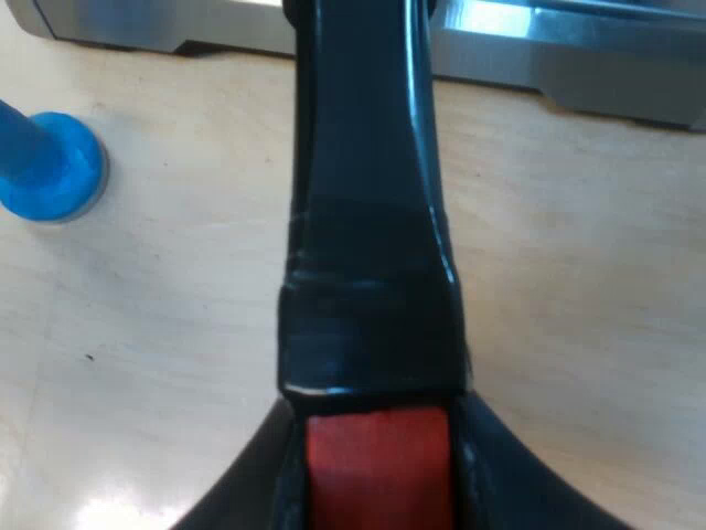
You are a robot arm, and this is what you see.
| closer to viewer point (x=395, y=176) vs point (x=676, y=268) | point (x=395, y=176) |
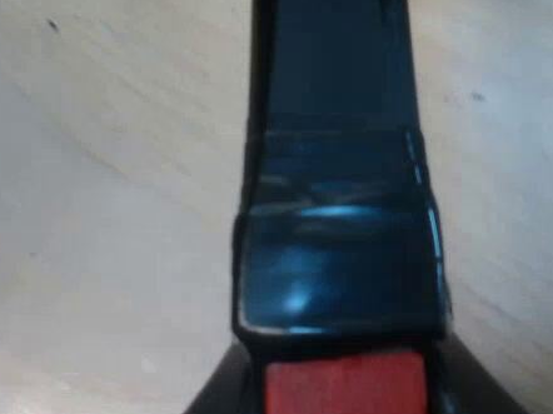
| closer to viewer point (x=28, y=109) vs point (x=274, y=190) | point (x=274, y=190) |
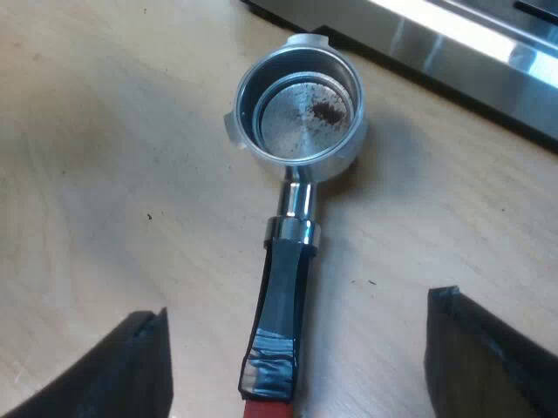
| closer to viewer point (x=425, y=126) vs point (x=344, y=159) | point (x=344, y=159) |
